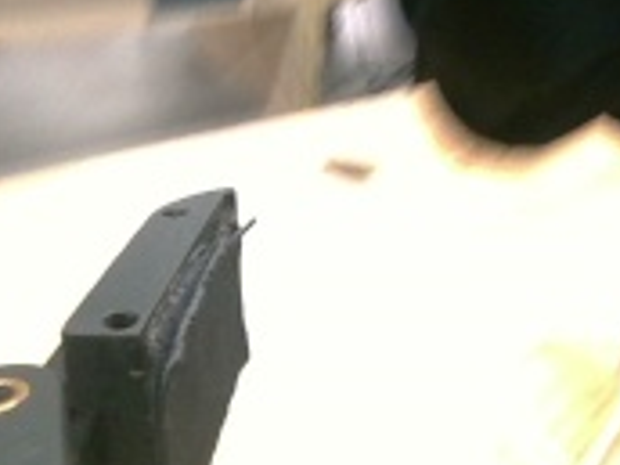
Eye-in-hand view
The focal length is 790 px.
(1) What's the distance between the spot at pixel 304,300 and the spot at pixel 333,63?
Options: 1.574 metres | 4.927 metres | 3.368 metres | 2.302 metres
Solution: 1.574 metres
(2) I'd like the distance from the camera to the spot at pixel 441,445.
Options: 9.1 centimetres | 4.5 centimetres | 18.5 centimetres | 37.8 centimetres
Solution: 37.8 centimetres
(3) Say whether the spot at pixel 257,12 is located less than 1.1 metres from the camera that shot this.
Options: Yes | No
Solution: No
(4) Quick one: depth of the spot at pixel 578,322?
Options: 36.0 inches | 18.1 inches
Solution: 18.1 inches
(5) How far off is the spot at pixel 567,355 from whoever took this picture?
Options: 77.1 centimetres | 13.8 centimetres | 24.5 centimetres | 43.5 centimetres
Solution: 43.5 centimetres
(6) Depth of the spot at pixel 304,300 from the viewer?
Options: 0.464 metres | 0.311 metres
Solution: 0.464 metres
